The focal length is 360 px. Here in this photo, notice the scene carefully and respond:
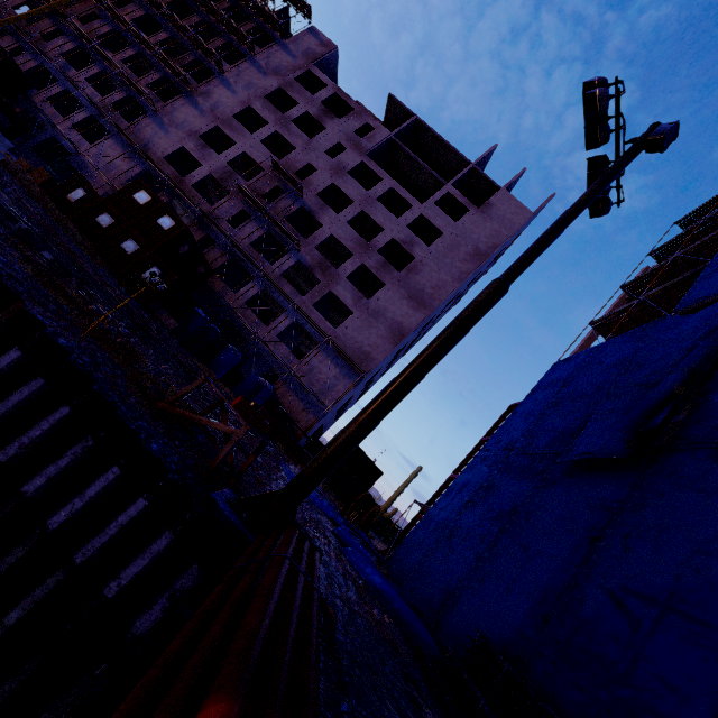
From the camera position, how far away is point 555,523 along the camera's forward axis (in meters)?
10.4

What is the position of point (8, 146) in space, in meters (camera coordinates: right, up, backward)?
(-10.09, 6.12, -10.34)

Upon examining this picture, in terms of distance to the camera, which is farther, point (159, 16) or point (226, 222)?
point (159, 16)

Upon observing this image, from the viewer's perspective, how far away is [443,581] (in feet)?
41.9

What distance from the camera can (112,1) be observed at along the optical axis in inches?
1483

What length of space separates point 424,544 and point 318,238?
26.0m

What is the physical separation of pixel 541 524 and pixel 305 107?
136 ft

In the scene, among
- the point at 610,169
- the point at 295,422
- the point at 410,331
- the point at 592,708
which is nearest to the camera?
the point at 592,708

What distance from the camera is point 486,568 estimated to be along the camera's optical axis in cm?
1141

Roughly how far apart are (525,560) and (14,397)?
1191 cm

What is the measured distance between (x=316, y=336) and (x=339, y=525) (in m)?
18.0

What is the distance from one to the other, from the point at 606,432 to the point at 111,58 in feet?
159

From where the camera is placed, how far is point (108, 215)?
22344 millimetres

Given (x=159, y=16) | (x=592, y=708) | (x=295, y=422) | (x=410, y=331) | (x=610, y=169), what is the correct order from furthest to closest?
(x=159, y=16)
(x=410, y=331)
(x=295, y=422)
(x=610, y=169)
(x=592, y=708)

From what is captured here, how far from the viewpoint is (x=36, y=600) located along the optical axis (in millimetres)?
3826

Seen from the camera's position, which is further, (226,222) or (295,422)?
(226,222)

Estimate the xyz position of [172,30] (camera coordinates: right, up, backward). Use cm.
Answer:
(-1946, 3419, -3741)

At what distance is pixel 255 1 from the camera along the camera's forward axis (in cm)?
3778

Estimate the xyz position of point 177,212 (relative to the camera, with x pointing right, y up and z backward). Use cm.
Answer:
(-1976, 1597, -3916)

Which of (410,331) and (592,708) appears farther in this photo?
(410,331)

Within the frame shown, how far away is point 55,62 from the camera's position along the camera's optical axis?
107 ft

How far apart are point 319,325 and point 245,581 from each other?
2652 centimetres

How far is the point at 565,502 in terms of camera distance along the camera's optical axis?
10859 mm
